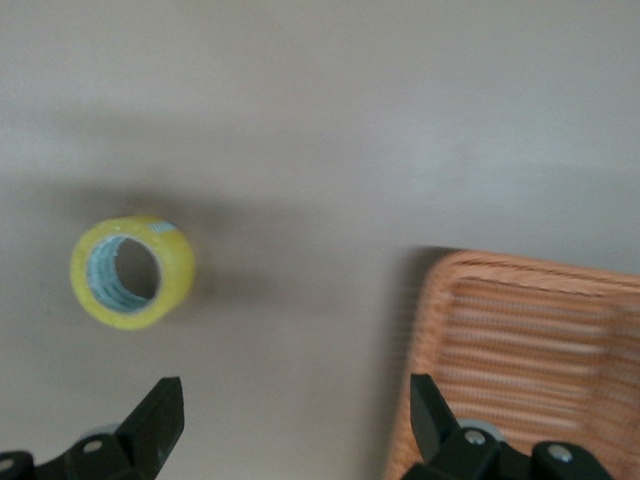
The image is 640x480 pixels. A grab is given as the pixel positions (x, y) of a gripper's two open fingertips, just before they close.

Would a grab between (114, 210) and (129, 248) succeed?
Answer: Yes

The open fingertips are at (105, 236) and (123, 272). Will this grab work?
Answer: No

